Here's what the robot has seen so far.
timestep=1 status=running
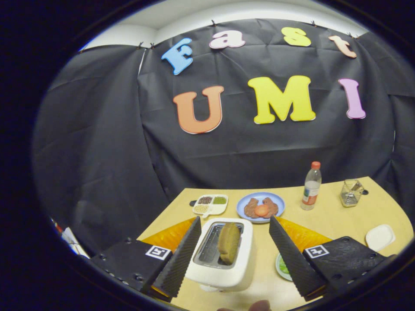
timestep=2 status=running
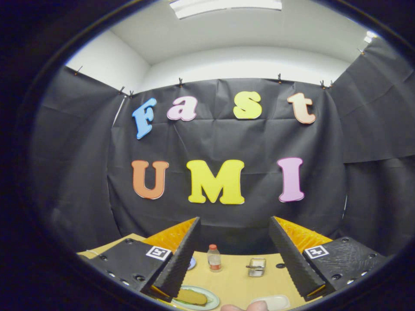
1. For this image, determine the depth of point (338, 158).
594 millimeters
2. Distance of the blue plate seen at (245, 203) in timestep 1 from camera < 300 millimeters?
No
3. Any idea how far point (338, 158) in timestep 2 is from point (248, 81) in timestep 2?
921 millimeters
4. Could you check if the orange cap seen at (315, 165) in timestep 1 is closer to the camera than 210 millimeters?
No
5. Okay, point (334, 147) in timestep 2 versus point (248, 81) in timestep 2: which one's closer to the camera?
Point (334, 147) in timestep 2
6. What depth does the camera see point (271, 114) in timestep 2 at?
826 millimeters
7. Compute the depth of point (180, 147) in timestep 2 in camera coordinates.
940 millimeters
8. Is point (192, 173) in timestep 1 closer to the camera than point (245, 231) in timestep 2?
No
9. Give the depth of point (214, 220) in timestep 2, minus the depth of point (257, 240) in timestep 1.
428 millimeters
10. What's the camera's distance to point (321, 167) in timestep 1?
634 millimeters
